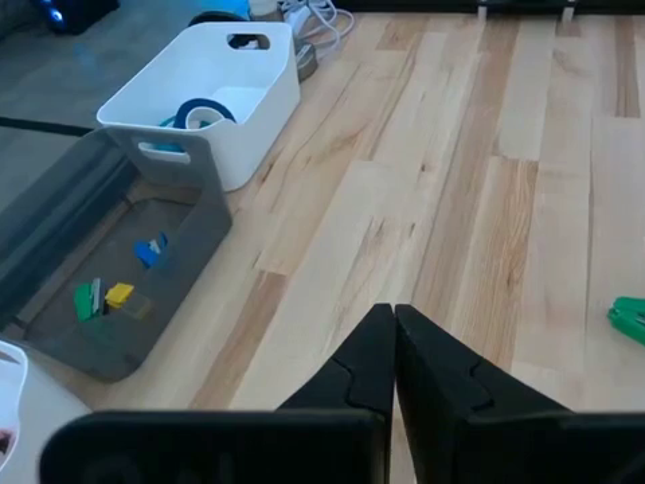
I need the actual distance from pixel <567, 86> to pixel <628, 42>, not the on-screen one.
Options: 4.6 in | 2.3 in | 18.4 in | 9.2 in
4.6 in
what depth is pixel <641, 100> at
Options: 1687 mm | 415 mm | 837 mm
415 mm
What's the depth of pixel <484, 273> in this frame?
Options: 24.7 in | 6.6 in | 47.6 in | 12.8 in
12.8 in
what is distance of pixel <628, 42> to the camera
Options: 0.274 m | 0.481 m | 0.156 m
0.481 m
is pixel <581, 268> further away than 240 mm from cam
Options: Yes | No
Yes
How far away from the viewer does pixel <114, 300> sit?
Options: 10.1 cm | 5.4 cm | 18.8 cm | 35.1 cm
35.1 cm
